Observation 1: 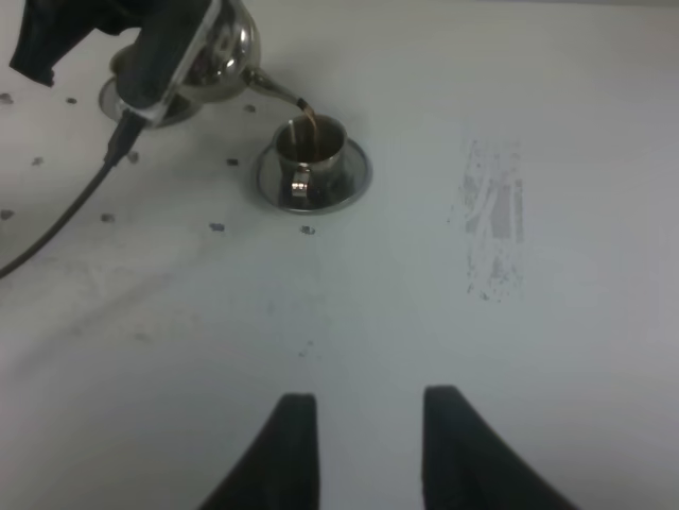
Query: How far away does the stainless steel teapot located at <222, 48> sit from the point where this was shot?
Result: It's 0.40 m away.
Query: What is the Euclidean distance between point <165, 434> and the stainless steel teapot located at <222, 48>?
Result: Around 0.24 m, point to point.
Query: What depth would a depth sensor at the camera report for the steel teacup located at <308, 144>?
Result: About 0.51 m from the camera.
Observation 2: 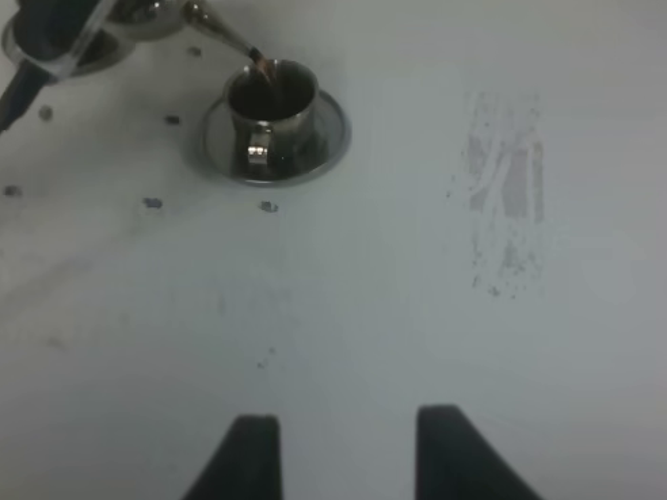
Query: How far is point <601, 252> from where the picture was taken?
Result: Roughly 0.46 m.
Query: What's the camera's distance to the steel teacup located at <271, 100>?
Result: I'd say 0.51 m.
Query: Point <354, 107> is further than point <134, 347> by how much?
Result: It's 0.12 m farther away.
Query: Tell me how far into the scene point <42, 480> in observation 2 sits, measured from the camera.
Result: It's about 0.38 m away.
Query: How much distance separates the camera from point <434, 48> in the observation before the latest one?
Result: About 0.64 m.
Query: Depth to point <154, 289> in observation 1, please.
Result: Depth: 0.46 m.
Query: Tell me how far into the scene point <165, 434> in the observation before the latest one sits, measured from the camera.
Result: 0.38 m.
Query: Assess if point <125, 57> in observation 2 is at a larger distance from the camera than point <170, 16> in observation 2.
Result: yes
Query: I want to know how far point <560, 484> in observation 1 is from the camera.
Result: Estimated at 0.36 m.
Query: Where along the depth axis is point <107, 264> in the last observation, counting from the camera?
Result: The depth is 0.46 m.
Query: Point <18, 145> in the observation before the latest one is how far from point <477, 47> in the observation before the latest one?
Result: About 0.44 m apart.
